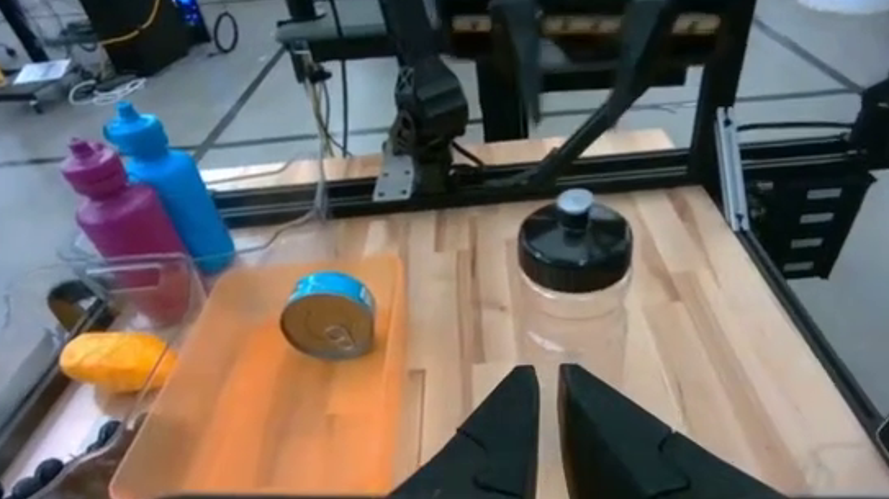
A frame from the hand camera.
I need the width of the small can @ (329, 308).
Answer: It's about 8 cm across.
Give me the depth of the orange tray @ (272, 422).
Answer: Roughly 47 cm.
